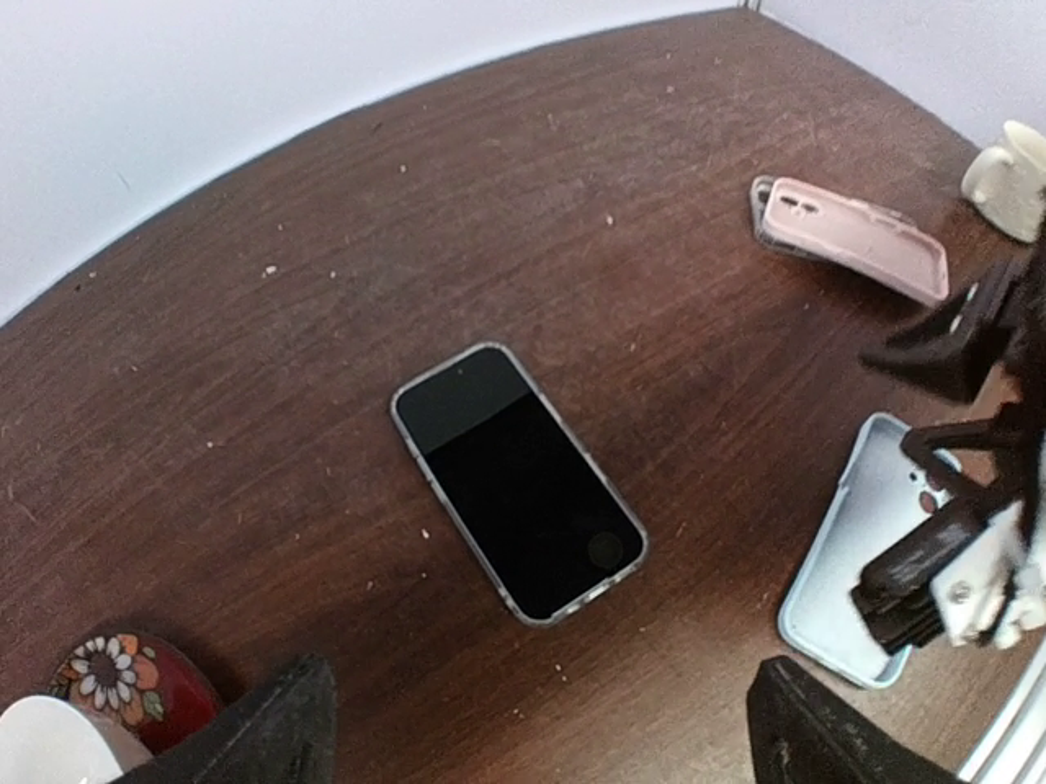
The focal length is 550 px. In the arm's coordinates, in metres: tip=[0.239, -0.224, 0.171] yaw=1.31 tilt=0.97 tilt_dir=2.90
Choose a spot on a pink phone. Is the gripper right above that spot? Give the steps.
Pink phone: at (847, 232)
Where the gripper would land: (549, 701)
Error right in the picture ~ 0.227 m
Error up in the picture ~ 0.300 m
Picture right, in the arm's axes = (cos(yaw), sin(yaw)) = (cos(1.31), sin(1.31)) = (0.258, 0.966)
Picture up, in the arm's axes = (-sin(yaw), cos(yaw)) = (-0.966, 0.258)
Move = error right * picture right + error up * picture up = 0.227 * (0.258, 0.966) + 0.300 * (-0.966, 0.258) = (-0.231, 0.297) m
Target = tip + move = (0.239, -0.224) + (-0.231, 0.297) = (0.008, 0.073) m
Distance to move = sqrt((-0.231)**2 + 0.297**2) = 0.376 m
Lined up (within 0.02 m)? 0.376 >= 0.02, so no
